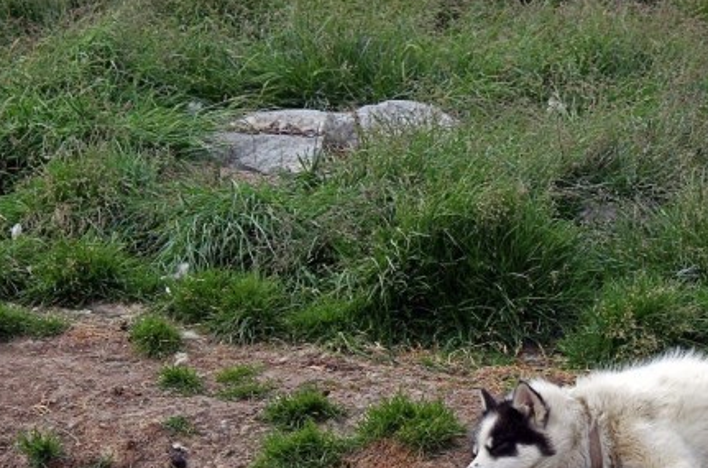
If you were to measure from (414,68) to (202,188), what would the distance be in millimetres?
1863

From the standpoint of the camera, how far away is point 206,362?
727 centimetres

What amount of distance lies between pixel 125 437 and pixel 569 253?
2476 millimetres

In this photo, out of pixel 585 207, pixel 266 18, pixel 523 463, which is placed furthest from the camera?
pixel 266 18

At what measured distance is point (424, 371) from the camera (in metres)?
7.14

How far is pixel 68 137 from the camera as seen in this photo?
8.97 meters

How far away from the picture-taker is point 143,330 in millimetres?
7410

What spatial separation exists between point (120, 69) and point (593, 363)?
3950mm

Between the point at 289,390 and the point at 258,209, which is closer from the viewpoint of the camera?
the point at 289,390

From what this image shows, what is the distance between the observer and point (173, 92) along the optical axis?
959cm

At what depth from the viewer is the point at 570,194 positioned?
323 inches

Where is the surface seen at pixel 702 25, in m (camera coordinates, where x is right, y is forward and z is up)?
(2.40, 10.37, 1.44)

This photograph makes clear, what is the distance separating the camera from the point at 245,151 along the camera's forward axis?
9003mm

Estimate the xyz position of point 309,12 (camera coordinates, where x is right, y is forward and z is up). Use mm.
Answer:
(-291, 10058, 1460)

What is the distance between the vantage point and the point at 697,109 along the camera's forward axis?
8.88 metres

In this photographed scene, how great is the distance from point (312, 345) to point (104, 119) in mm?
2419

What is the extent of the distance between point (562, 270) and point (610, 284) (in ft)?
0.91

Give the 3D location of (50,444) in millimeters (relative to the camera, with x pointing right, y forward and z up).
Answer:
(-1271, 6457, -881)

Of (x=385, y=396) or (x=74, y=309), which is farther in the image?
(x=74, y=309)

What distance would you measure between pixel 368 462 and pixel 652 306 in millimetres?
1760

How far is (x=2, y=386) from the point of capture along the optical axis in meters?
6.96

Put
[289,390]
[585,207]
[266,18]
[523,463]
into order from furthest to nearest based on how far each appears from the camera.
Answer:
[266,18]
[585,207]
[289,390]
[523,463]
